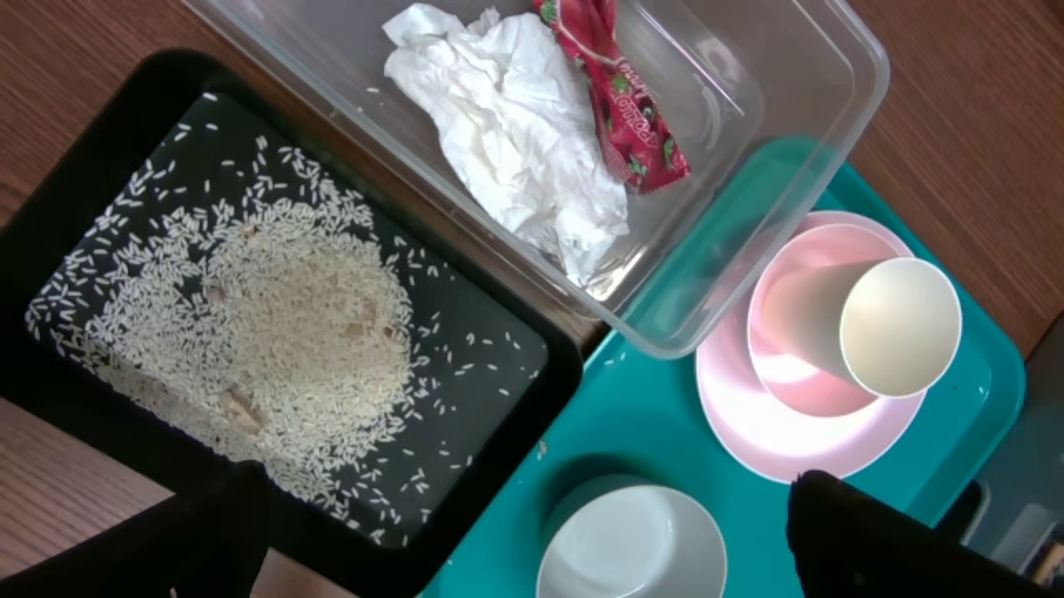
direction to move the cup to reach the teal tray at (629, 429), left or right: left
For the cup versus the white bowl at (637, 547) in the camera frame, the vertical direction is up.
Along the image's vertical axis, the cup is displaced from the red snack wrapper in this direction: down.
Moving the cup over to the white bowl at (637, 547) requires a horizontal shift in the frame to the left.
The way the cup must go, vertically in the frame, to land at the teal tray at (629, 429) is down.
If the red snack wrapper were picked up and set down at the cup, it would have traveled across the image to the right.
